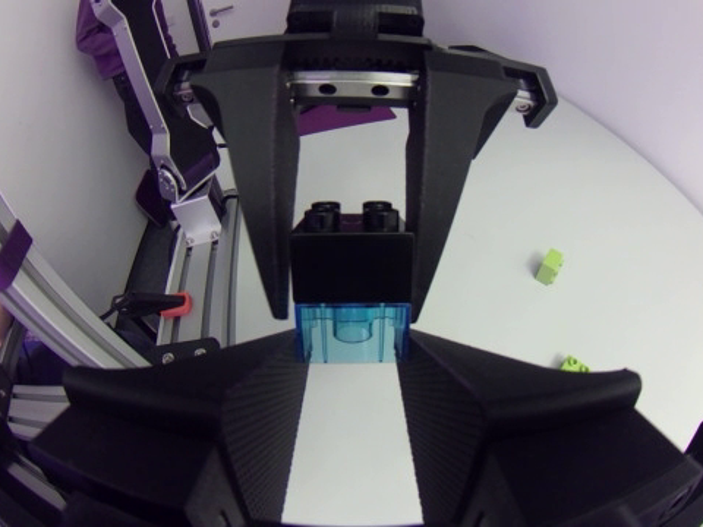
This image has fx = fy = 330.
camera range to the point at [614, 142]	563mm
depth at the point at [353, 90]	114mm
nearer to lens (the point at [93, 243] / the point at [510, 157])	The point at [510, 157]
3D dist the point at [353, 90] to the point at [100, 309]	1573mm
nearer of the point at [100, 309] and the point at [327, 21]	The point at [327, 21]
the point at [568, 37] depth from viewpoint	606mm
